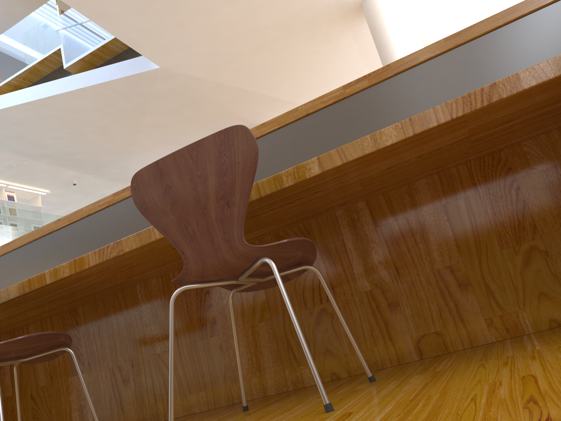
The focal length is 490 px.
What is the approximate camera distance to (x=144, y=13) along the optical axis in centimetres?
464

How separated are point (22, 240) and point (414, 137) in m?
2.10

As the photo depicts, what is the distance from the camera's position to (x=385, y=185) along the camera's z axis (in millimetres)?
1589

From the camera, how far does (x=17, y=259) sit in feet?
8.15

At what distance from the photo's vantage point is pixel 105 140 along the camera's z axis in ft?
27.2

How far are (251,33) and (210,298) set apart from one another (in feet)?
13.3

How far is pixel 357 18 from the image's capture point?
5312mm

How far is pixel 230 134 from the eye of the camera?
46.9 inches

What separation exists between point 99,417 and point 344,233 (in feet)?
4.32

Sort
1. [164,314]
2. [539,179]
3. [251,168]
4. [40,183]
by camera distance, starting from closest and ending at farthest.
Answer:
1. [251,168]
2. [539,179]
3. [164,314]
4. [40,183]

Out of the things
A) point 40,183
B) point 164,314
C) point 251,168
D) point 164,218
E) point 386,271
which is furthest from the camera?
point 40,183

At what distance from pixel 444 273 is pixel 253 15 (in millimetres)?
4125

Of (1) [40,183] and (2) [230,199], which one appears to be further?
(1) [40,183]

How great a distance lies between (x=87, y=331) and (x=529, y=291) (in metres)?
1.77

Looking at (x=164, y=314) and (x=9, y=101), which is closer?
(x=164, y=314)

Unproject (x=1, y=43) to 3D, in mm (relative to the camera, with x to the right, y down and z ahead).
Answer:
(-4026, -2411, 7021)

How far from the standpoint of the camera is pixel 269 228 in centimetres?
173

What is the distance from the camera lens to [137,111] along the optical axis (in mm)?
6999

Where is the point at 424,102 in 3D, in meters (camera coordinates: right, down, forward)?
(0.51, -0.38, 1.72)

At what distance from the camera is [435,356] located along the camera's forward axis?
1.54m

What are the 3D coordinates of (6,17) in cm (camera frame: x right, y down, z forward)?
(-493, -347, 876)

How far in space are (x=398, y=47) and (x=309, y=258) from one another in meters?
3.90

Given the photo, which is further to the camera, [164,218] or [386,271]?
[386,271]
